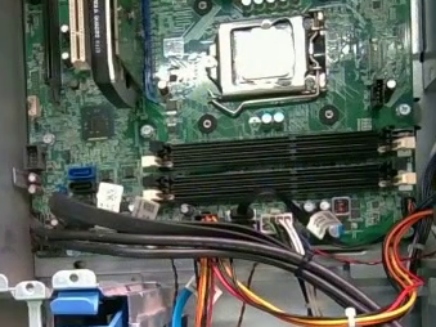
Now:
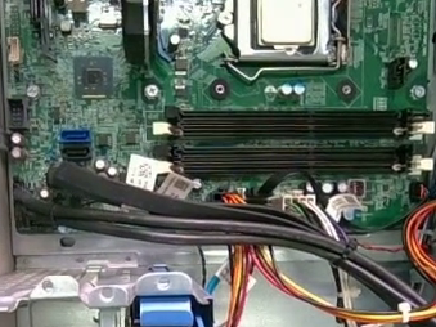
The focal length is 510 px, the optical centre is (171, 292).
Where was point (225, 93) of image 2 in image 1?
[212, 126]
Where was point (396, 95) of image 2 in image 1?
[381, 115]
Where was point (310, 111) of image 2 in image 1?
[292, 136]
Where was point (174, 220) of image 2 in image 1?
[136, 237]
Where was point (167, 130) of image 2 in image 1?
[154, 162]
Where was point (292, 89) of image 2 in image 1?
[272, 118]
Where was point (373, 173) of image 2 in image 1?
[361, 190]
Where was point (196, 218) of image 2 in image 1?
[155, 234]
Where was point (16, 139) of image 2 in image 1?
[31, 178]
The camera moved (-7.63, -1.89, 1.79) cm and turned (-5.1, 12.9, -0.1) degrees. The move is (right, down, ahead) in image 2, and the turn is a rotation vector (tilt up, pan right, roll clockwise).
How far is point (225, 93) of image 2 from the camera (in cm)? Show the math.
Same point in image 1: (212, 126)
Lens distortion: small
Corrected for the turn = (212, 126) rotated by (5.1, -12.9, 0.1) degrees = (96, 73)
Parallax in x = 96 − 225 = -129 px
Pixels from centre = 96 − 171 = -75 px
Depth = (focal length × move right − pixels from centre × move ahead) / parallax = (510 × (-7.63) − (-75) × 1.79) / (-129) = (-3891.3 − (-134.25)) / (-129) = -3757.05 / (-129) = 29.1 cm
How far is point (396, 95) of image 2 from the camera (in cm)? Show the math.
Same point in image 1: (381, 115)
Lens distortion: small
Corrected for the turn = (381, 115) rotated by (5.1, -12.9, 0.1) degrees = (261, 76)
Parallax in x = 261 − 396 = -135 px
Pixels from centre = 261 − 171 = 90 px
Depth = (focal length × move right − pixels from centre × move ahead) / parallax = (510 × (-7.63) − 90 × 1.79) / (-135) = (-3891.3 − 161.1) / (-135) = -4052.4 / (-135) = 30.0 cm
